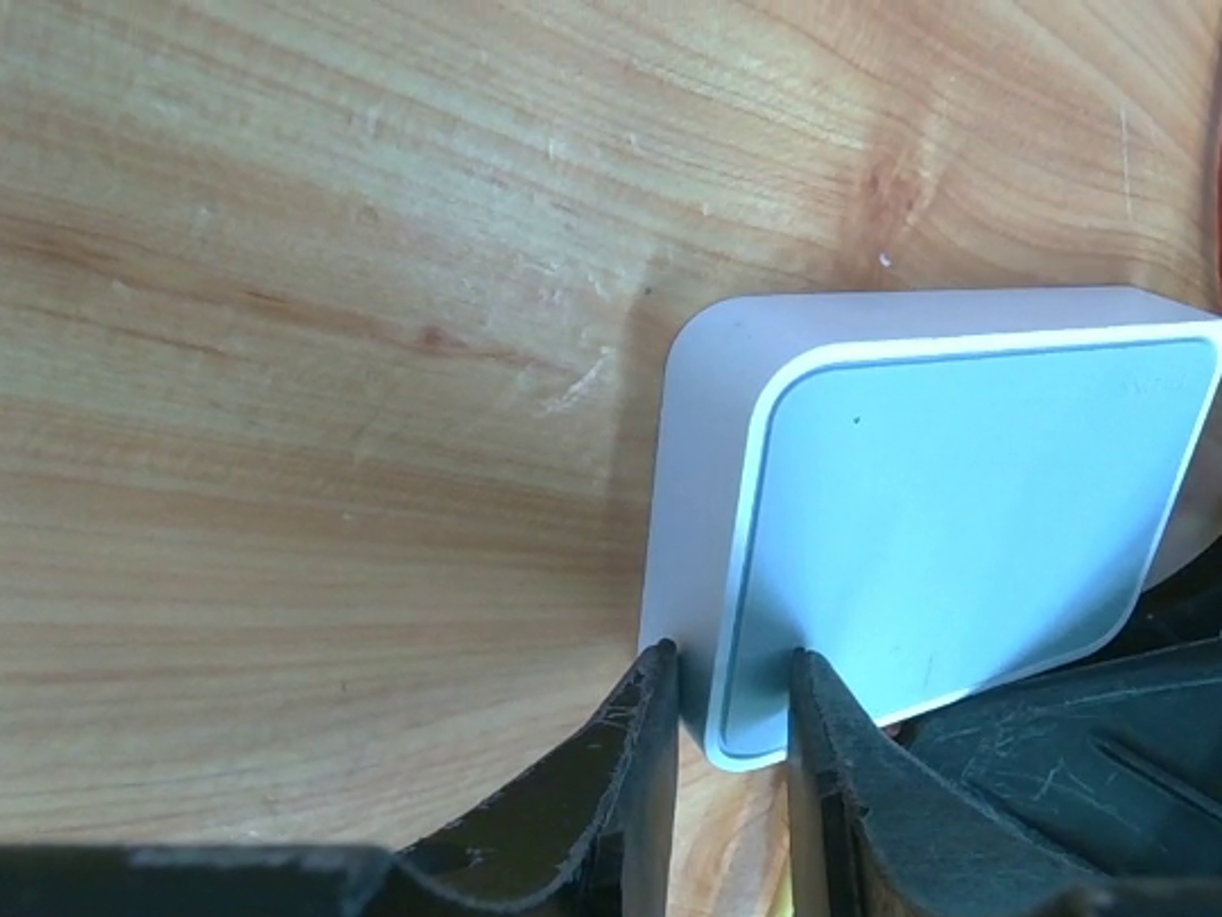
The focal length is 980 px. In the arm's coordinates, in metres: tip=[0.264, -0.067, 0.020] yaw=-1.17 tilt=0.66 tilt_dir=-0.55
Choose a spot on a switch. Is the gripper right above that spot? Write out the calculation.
Switch: at (944, 521)
Going straight down, the gripper lands at: (732, 666)
Gap right in the picture ≈ 0.034 m
Gap up in the picture ≈ 0.019 m
Picture right, in the arm's axes = (cos(yaw), sin(yaw)) = (cos(-1.17), sin(-1.17)) = (0.390, -0.921)
Picture up, in the arm's axes = (-sin(yaw), cos(yaw)) = (0.921, 0.390)
Move = gap right · picture right + gap up · picture up = 0.034 · (0.390, -0.921) + 0.019 · (0.921, 0.390) = (0.031, -0.024) m
Target = tip + move = (0.264, -0.067) + (0.031, -0.024) = (0.295, -0.091) m
Distance to move = √(0.031² + (-0.024)²) = 0.039 m
Lined up (within 0.02 m)? 0.039 ≥ 0.02, so no
